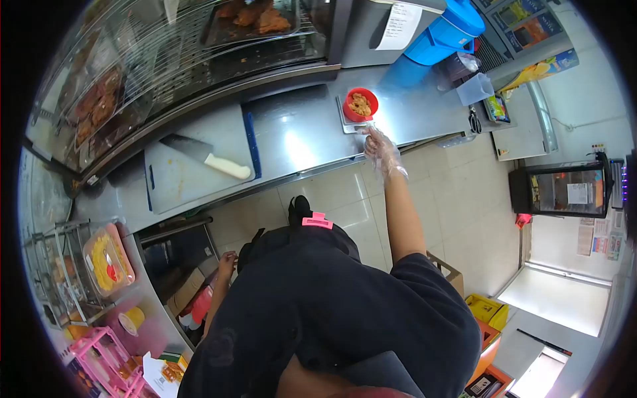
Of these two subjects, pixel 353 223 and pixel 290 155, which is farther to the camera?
pixel 353 223

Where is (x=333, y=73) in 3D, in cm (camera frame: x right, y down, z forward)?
(0.6, -32.2, 44.5)

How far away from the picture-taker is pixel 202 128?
1.513 feet

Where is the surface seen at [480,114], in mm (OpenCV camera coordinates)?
(713, -410, 709)

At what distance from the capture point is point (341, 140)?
59.7cm

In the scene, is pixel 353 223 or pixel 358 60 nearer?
pixel 358 60

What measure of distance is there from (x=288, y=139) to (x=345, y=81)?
0.977 ft

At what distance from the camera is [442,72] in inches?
25.13

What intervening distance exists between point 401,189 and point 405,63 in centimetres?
51.8

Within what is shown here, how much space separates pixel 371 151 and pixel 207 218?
1205 millimetres

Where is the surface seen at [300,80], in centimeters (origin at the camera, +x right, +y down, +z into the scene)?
(-7.9, -31.1, 46.2)

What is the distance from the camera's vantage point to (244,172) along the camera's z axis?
46.1 cm

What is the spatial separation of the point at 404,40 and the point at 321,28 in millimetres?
208

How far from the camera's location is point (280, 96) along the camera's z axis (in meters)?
0.516

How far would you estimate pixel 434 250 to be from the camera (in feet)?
5.176

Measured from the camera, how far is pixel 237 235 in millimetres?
1289

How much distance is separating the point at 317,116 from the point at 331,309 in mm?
512

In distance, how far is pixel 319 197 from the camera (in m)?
1.452

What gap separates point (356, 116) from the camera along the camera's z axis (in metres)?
0.504

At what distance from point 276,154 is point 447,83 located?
2.549 feet
